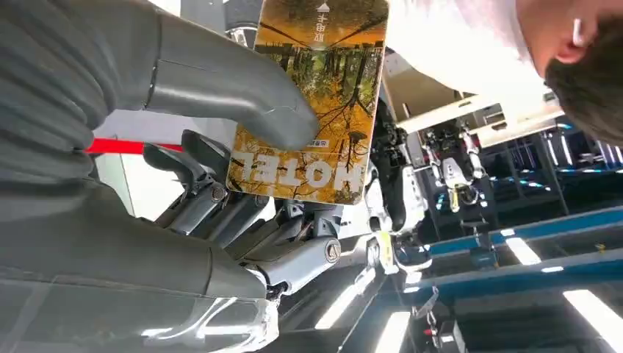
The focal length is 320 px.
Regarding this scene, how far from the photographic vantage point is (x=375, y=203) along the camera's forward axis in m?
1.785

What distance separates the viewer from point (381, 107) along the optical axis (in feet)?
6.883

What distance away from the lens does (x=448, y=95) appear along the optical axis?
2.184 metres
